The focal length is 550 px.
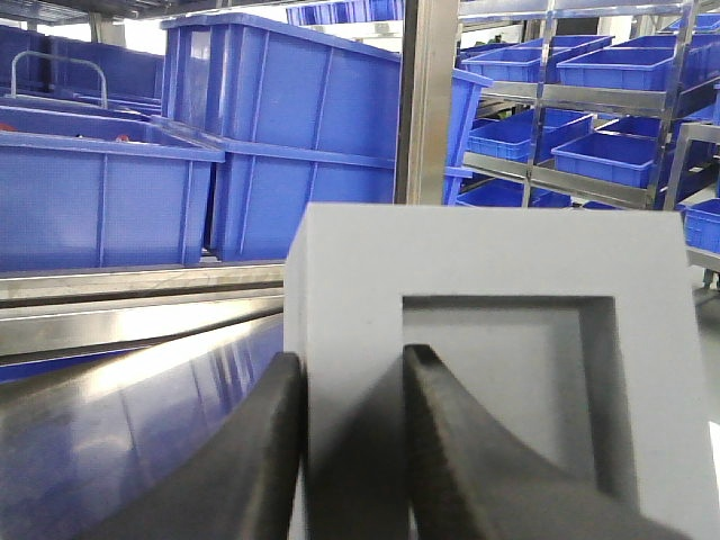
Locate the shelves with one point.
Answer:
(585,101)

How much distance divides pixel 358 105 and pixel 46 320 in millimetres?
498

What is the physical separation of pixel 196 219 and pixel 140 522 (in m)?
0.695

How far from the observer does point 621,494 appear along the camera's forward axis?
127mm

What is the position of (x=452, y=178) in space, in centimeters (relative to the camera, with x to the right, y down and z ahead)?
(18.5, -11.9, 97.1)

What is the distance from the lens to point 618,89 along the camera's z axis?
2.095m

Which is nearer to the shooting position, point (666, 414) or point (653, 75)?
point (666, 414)

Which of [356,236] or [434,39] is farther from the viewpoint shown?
[434,39]

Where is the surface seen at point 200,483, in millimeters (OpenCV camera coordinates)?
(-19, 30, 71)

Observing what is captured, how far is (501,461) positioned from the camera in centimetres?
7.5

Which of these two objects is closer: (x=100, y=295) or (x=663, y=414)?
(x=663, y=414)

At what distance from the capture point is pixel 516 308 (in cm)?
13.9

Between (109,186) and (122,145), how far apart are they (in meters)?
0.053

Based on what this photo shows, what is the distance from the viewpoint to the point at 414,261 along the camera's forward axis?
0.410 feet

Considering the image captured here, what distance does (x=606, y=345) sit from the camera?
0.133 meters

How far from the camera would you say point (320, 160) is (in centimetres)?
79.5

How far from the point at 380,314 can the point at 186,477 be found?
5.9cm

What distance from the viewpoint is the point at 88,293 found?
646 mm
